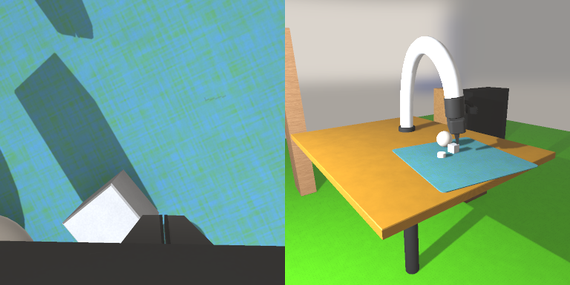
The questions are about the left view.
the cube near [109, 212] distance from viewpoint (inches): 5.3
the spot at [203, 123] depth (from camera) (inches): 6.1
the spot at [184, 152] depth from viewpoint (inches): 6.2
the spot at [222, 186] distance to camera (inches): 6.2
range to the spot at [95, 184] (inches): 6.6
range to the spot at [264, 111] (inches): 6.0
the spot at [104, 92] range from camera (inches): 6.3
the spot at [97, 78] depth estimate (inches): 6.3
